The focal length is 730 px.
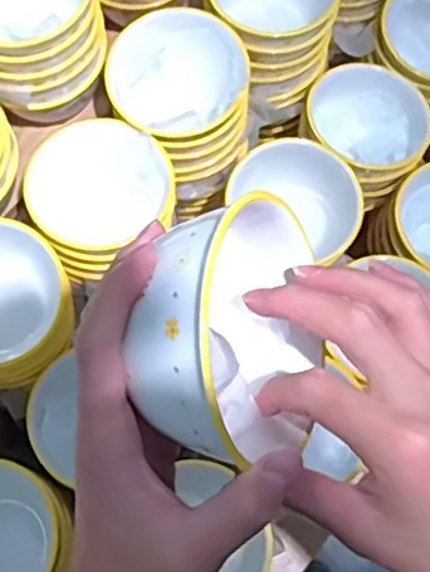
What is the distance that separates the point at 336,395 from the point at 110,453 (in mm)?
94

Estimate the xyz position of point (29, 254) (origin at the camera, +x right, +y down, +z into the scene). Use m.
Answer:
(-0.155, -0.026, 0.604)

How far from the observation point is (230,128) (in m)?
0.632

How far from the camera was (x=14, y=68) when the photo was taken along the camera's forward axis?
544 millimetres

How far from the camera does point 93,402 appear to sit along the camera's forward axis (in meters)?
0.292

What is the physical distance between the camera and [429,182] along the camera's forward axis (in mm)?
730

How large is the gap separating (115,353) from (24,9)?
1.282 feet

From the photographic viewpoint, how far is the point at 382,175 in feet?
2.264

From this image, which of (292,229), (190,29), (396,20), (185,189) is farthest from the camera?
(396,20)

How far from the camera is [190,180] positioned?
682mm

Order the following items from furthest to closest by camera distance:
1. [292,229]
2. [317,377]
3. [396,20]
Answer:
1. [396,20]
2. [292,229]
3. [317,377]

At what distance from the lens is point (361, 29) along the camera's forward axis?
2.502 ft

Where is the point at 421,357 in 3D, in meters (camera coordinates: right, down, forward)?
(0.088, 0.030, 0.325)

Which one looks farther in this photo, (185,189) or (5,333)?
(185,189)

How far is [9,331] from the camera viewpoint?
60.9 centimetres

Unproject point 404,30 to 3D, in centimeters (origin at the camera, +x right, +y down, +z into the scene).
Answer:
(19.6, -26.6, 76.5)

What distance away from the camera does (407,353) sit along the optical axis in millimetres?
321

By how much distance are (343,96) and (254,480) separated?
0.541 meters

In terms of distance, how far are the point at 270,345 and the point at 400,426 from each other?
0.085 m

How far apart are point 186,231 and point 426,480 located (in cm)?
13.4

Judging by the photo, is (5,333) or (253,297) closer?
(253,297)

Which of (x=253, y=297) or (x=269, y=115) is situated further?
(x=269, y=115)
